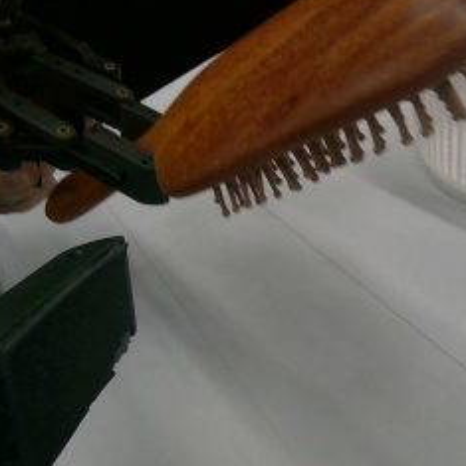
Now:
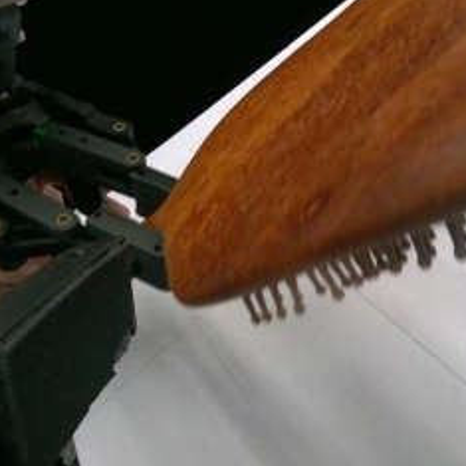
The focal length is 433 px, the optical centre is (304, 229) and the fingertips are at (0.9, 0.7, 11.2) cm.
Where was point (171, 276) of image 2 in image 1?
[161, 173]
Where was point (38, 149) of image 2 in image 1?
[35, 75]
